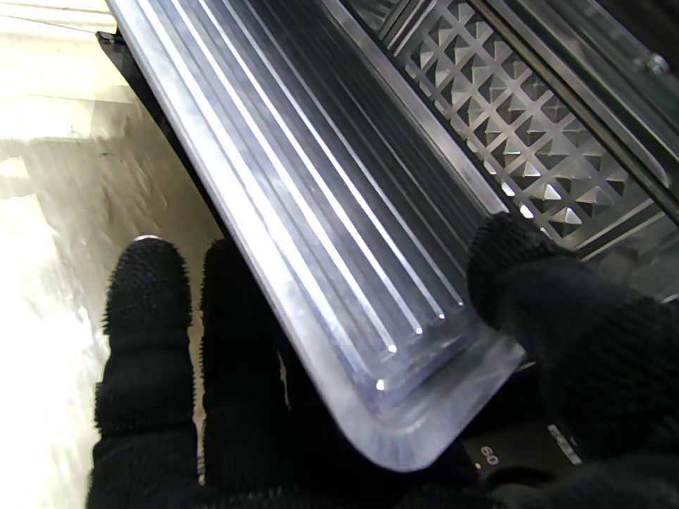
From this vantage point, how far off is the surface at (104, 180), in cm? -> About 19.3 cm
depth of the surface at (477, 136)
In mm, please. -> About 274 mm
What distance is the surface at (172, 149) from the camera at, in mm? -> About 229 mm
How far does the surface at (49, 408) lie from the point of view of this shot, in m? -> About 0.133 m
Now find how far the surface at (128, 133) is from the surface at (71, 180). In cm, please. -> About 4.7 cm
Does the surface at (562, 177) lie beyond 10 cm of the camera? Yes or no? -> Yes
